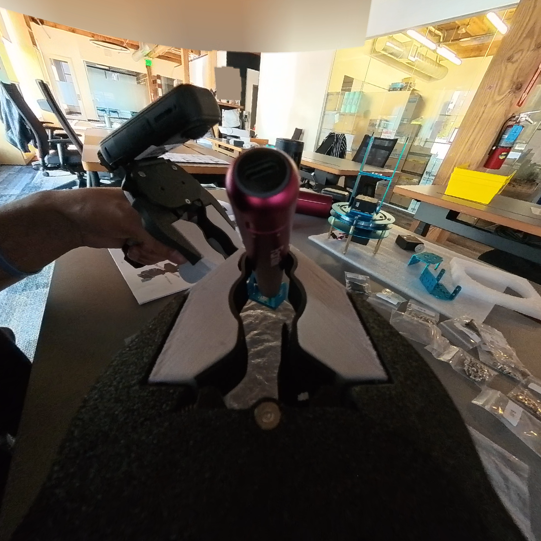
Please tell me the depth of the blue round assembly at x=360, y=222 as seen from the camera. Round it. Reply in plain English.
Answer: 0.4 meters or so.
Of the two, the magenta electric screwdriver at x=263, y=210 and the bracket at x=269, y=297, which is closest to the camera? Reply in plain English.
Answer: I'd say the magenta electric screwdriver.
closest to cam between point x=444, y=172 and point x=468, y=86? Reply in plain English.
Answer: The nearer one is point x=444, y=172.
